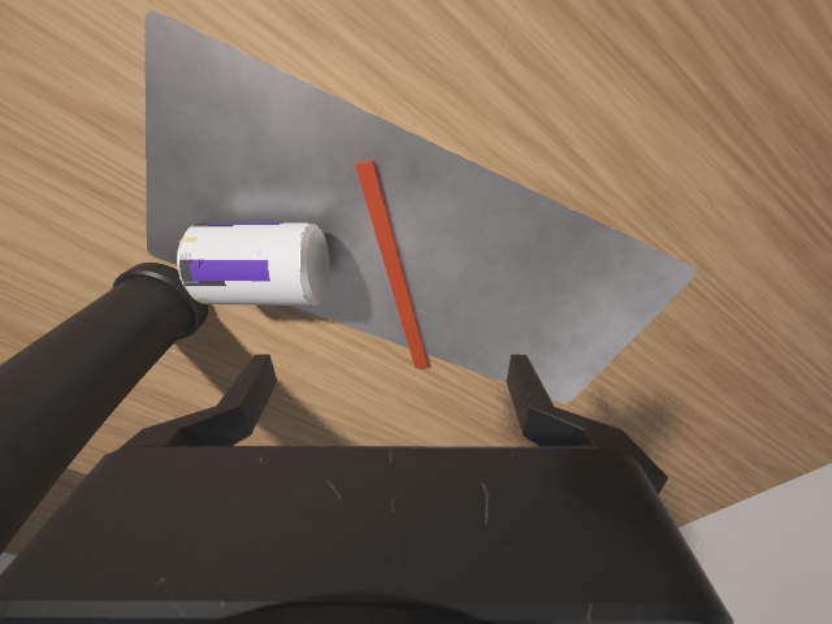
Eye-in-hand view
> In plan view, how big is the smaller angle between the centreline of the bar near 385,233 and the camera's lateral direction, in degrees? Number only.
77
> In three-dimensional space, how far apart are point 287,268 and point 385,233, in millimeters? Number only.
97
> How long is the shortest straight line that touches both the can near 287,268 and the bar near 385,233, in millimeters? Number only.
47
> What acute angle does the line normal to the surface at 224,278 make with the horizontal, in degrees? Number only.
83
